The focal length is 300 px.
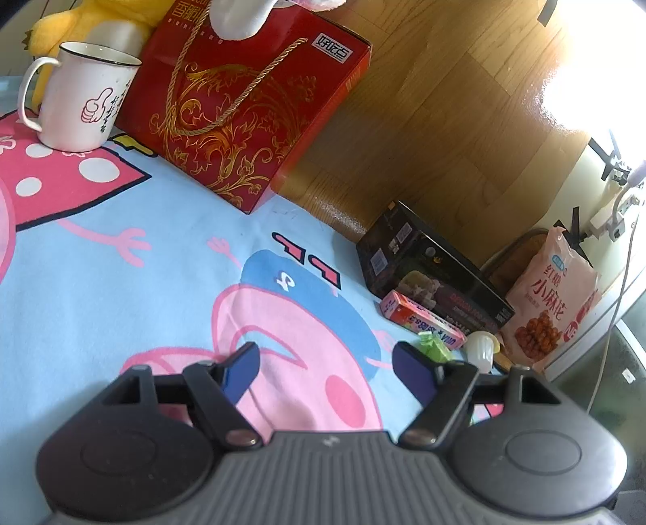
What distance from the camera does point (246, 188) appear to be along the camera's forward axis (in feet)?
0.881

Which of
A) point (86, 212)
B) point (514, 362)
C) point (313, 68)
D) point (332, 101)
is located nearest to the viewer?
point (86, 212)

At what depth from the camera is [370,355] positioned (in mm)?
231

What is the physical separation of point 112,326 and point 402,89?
383 millimetres

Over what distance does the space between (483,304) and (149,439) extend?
36.2cm

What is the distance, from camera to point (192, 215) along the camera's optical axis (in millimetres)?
218

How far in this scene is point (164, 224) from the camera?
189 mm

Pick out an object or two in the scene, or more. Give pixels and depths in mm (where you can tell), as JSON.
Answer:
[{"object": "white mug", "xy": [81, 106]}, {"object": "pink box", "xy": [419, 320], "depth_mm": 300}, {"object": "wooden wall", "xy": [443, 121], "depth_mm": 336}, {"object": "red gift box", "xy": [242, 106], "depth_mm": 229}, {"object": "pink snack bag", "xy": [553, 295], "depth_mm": 413}]

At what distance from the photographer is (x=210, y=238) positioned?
21.2 centimetres

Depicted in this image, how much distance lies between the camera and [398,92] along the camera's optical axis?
319mm

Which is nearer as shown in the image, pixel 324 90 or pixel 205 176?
pixel 324 90

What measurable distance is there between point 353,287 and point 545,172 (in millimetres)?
359

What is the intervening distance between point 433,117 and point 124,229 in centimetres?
36.4

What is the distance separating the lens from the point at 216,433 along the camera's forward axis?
6.1cm

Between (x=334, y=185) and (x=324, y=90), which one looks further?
(x=334, y=185)

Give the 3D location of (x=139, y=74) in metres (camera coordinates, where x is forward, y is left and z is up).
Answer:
(0.206, 0.193, 0.207)

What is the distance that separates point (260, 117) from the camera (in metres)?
0.234

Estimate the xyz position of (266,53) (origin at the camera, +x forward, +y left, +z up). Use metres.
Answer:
(0.203, 0.055, 0.195)
